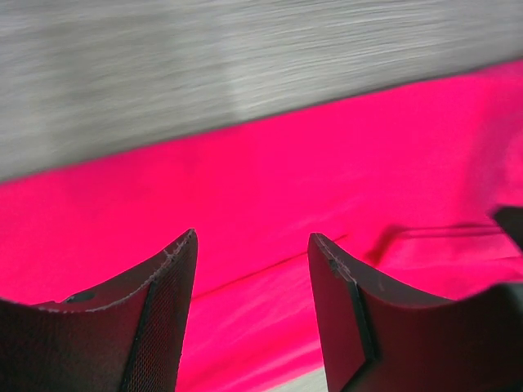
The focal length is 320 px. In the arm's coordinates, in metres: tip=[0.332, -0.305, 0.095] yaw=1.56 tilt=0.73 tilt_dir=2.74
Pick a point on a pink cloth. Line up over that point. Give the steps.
Pink cloth: at (368, 171)
Going straight down, the gripper lands at: (221, 203)
Offset right in the image ≈ 0.116 m
Offset up in the image ≈ 0.017 m
Image right, in the arm's axes = (cos(yaw), sin(yaw)) = (cos(1.56), sin(1.56)) = (0.011, 1.000)
Image up, in the arm's axes = (-sin(yaw), cos(yaw)) = (-1.000, 0.011)
Move = offset right × image right + offset up × image up = 0.116 × (0.011, 1.000) + 0.017 × (-1.000, 0.011) = (-0.016, 0.116) m
Goal = tip + move = (0.332, -0.305) + (-0.016, 0.116) = (0.316, -0.189) m
Length of the move = √((-0.016)² + 0.116²) = 0.117 m
Lined up to begin with (within 0.02 m)? 0.117 ≥ 0.02, so no
